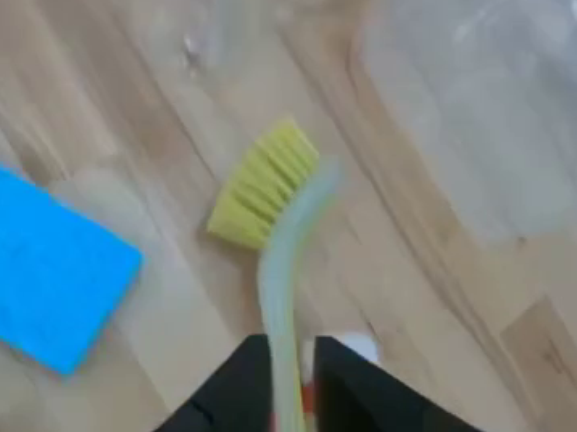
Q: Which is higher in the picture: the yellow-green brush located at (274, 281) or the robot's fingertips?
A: The yellow-green brush located at (274, 281)
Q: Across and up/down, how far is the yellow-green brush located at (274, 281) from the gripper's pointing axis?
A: 6mm right, 48mm down
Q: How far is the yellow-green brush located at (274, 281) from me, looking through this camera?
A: Approximately 274mm
